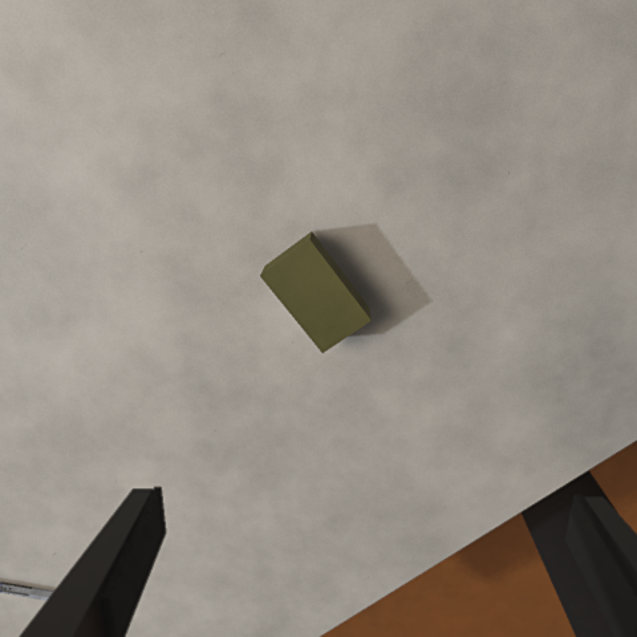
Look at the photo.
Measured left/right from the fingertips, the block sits 0.020 m left.
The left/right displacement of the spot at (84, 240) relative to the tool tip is 0.161 m left.
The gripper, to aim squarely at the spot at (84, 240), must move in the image up.
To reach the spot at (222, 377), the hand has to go left.
